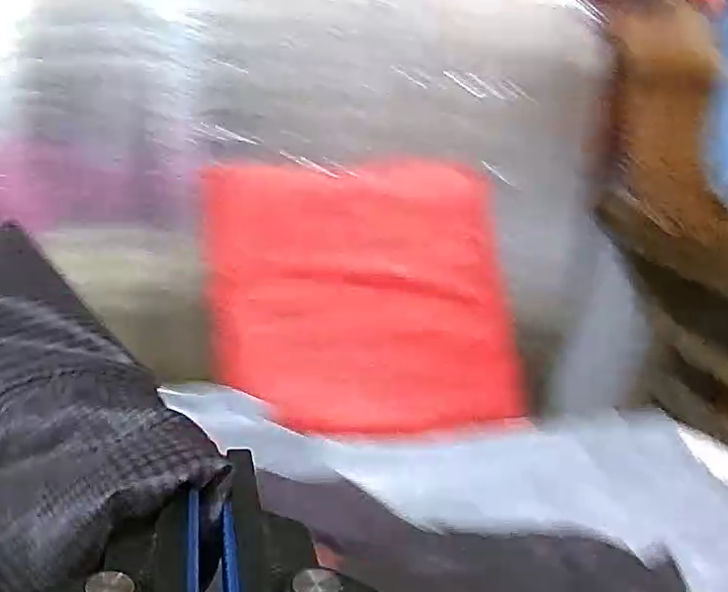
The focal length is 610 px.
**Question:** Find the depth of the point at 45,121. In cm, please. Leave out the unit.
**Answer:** 70.2

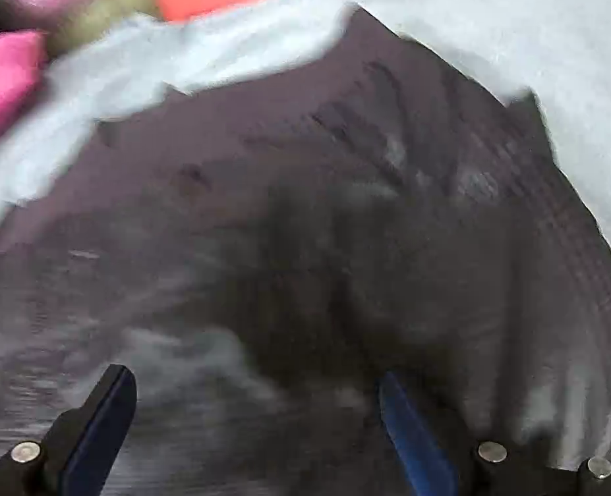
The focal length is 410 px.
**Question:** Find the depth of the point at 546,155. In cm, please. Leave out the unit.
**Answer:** 13.8

